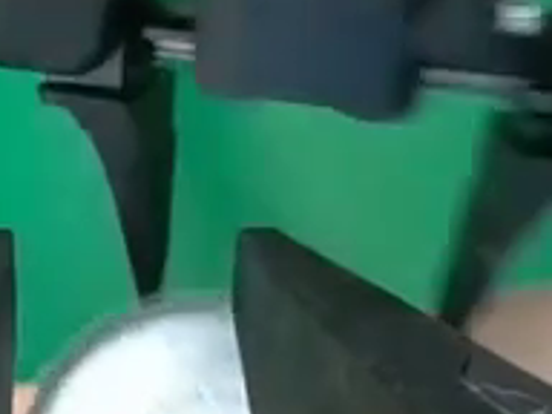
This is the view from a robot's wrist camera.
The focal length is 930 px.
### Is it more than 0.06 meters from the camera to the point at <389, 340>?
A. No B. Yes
B.

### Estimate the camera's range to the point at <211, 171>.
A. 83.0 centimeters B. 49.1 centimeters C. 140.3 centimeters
B.

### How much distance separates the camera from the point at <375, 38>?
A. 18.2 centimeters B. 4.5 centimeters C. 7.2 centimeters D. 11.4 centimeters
A.

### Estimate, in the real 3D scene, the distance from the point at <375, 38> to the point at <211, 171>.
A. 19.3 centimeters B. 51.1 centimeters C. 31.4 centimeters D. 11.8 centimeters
C.

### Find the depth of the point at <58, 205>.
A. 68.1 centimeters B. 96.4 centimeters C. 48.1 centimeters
C.

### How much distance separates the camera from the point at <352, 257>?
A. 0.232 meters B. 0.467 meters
B.

